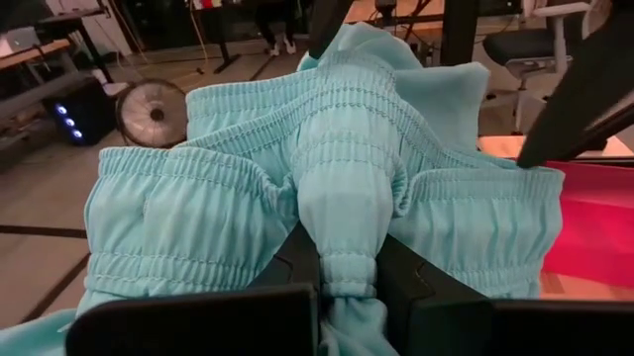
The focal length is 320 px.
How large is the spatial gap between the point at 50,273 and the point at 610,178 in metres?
2.32

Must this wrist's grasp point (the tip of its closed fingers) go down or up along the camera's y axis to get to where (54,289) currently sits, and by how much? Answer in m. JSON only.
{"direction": "down", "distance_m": 0.533}

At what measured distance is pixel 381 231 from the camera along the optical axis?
8.5 cm

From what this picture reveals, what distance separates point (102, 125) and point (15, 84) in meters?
0.70

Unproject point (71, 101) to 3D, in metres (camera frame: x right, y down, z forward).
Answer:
(-2.161, -0.700, 2.774)

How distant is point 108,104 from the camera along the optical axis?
313.8 cm

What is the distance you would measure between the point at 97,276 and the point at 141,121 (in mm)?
2768

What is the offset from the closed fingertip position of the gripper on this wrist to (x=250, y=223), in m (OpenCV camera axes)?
(-0.034, -0.004, 0.000)

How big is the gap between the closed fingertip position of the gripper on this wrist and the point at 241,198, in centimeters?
3.9

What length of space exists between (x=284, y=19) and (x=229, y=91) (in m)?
4.40

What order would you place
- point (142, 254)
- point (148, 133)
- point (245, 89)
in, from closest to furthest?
point (142, 254) < point (245, 89) < point (148, 133)

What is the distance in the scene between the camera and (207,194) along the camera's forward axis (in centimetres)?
10.8

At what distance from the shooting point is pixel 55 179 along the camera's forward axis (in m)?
2.54

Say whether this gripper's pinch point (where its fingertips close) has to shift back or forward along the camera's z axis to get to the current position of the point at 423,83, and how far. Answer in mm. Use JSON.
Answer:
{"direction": "forward", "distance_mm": 31}

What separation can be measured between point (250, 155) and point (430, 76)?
0.284 ft

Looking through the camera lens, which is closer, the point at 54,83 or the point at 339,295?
the point at 339,295

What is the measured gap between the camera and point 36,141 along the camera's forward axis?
3177 millimetres

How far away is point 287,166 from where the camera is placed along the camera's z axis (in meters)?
0.11

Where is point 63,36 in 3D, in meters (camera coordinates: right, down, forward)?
(-2.506, -1.429, 3.117)

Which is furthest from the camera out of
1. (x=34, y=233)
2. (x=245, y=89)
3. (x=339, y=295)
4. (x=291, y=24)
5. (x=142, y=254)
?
(x=291, y=24)

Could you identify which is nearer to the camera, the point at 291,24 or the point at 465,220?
the point at 465,220

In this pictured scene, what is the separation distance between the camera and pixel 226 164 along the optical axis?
4.33 inches

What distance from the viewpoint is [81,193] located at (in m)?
2.33

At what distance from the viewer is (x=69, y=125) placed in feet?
9.34

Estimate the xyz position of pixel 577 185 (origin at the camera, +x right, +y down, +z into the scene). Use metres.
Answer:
(0.423, 0.007, 0.520)

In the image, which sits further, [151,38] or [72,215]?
[151,38]

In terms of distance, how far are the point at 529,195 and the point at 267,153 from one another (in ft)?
0.34
